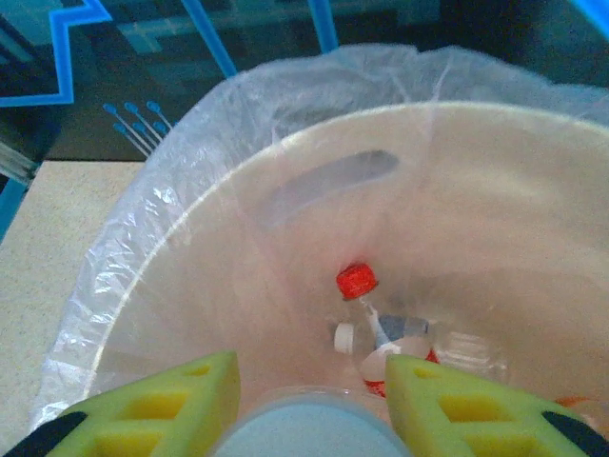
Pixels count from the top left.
Question: is the camera less than 1 inch away from the pale blue bottle @ (304, 432)
Answer yes or no.
Answer: No

Question: Out of the red-capped bottle @ (356, 280) and the white-capped bottle @ (344, 336), which one is the farther away? Reply in plain English.
Answer: The farther one is the white-capped bottle.

Question: Next: the point at (18, 403) or the point at (210, 243), which is closer to the camera? Reply in plain English.
Answer: The closer one is the point at (210, 243).

Question: Is the point at (221, 89) located more distant from the camera compared to the point at (165, 63)? Answer yes or no.
Answer: No

Question: distance from camera to the point at (581, 346)? Reply in plain English.
Answer: It's about 9 inches away.

Question: what is distance of the point at (422, 278) to the camera
Reply in plain English.
Answer: 12 inches.

